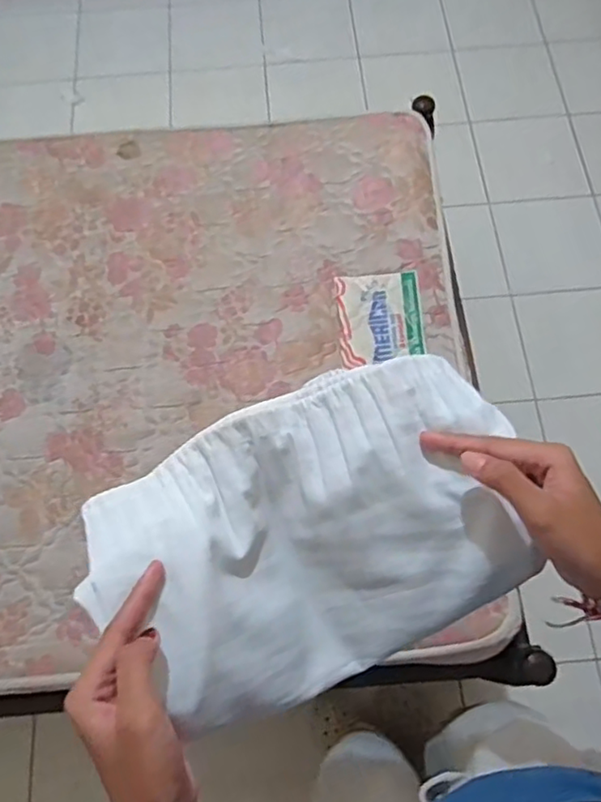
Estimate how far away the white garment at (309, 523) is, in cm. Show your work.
Edges: (100, 630), (506, 418)
Real span ≈ 31.1 cm
Span in the image = √((506 − 100)² + (630 − 418)²) = 458 px
Focal length ≈ 620 px
Distance from the camera = focal length × real span / span in the image = 620 × 31.1 / 458 = 42.1 cm
